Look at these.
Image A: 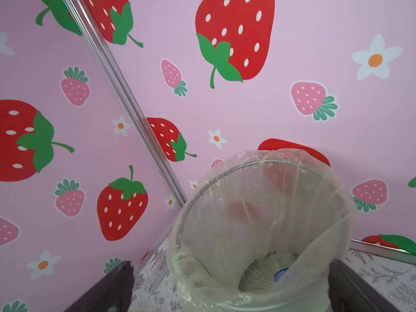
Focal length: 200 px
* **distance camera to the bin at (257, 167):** 40.9 centimetres
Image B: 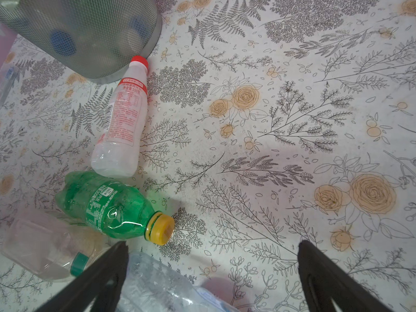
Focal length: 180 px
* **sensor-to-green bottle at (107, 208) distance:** 20.2 centimetres
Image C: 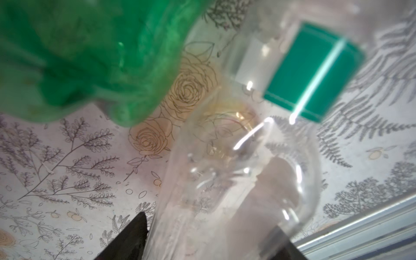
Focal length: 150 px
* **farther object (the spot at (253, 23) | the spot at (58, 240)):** the spot at (58, 240)
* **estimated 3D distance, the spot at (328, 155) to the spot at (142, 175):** 14.2 centimetres
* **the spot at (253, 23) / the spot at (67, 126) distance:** 12.9 centimetres
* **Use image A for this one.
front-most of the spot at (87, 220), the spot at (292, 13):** the spot at (292, 13)
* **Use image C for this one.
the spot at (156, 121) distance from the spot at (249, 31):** 7.3 centimetres
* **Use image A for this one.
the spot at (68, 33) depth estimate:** 57.9 centimetres
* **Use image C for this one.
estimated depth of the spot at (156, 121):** 9.7 centimetres
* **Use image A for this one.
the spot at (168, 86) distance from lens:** 58.2 centimetres
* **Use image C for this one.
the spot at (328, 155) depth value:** 10.6 centimetres
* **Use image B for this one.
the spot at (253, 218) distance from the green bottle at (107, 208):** 16.7 centimetres
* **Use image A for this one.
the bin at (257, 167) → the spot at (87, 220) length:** 51.8 centimetres
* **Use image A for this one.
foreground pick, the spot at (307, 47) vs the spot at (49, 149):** the spot at (307, 47)
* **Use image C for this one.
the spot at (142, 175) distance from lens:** 11.8 centimetres
